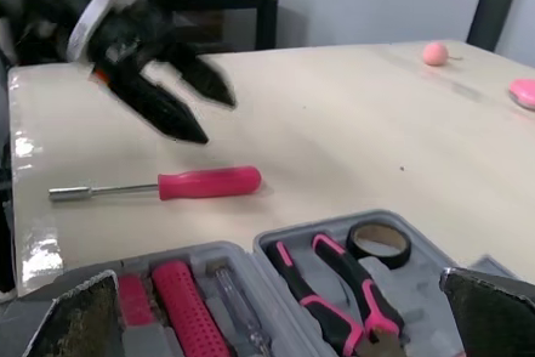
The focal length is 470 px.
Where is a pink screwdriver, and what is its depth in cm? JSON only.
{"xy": [229, 180], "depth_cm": 39.4}
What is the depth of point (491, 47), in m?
0.86
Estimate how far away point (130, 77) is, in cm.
32.8
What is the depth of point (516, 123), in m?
0.56
